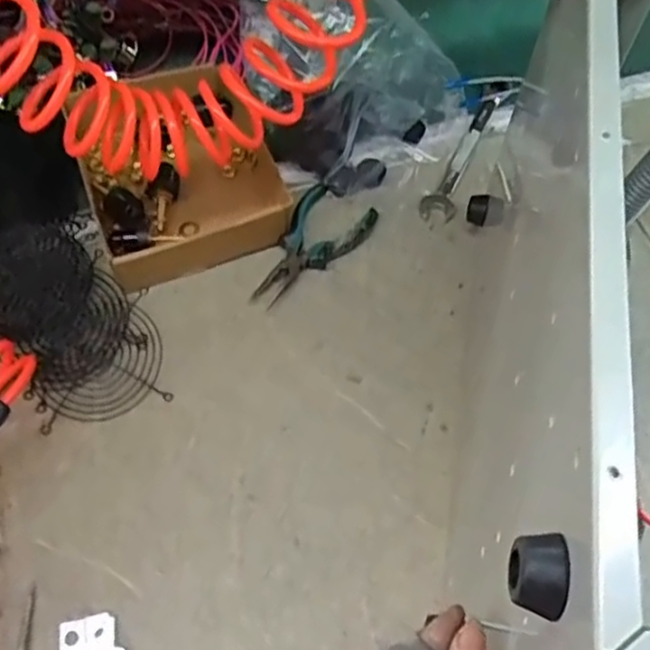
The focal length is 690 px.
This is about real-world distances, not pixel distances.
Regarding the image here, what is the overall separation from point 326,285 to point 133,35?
1.298ft

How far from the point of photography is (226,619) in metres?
0.515

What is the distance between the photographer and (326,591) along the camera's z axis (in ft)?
1.728

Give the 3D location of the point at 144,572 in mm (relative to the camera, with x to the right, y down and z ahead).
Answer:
(-137, 189, 529)

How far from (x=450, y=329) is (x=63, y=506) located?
1.196 feet

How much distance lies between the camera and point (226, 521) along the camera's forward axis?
0.554m

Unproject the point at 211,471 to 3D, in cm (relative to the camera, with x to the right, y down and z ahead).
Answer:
(-9.4, 12.1, 57.3)

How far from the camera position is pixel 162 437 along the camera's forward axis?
58.3cm

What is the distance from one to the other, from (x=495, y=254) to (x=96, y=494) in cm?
41.6

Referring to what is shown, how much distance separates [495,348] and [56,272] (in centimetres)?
41.2

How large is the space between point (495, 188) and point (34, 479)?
52.5 cm

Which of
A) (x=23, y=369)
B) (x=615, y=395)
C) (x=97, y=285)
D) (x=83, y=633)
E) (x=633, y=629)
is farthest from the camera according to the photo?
(x=97, y=285)

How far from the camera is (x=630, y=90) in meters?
0.804

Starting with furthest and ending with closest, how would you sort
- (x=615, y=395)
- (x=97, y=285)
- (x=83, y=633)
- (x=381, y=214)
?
(x=381, y=214) → (x=97, y=285) → (x=83, y=633) → (x=615, y=395)

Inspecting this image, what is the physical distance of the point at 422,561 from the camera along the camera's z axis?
0.534 m

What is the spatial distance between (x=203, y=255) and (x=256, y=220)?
6.2cm

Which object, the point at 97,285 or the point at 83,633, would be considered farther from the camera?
the point at 97,285

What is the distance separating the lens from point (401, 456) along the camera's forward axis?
581 millimetres

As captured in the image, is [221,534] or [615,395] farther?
[221,534]

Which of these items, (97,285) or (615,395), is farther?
(97,285)

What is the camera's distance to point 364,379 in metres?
0.617

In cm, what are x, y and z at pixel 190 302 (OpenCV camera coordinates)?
(-12.5, -2.1, 64.7)

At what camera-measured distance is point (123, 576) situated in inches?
20.77
